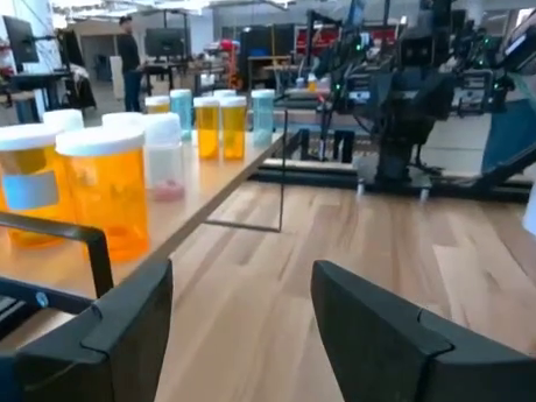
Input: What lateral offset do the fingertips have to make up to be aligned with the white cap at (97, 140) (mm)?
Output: 66 millimeters left, more or less.
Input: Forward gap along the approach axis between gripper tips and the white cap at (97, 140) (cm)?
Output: The white cap at (97, 140): 8.3 centimeters.
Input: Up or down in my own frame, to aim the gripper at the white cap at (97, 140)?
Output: It's up.
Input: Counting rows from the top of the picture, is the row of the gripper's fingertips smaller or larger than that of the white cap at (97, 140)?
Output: The row number is larger for the gripper's fingertips.
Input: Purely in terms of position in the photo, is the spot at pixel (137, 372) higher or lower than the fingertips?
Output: In the photo, the spot at pixel (137, 372) appears lower than the fingertips.
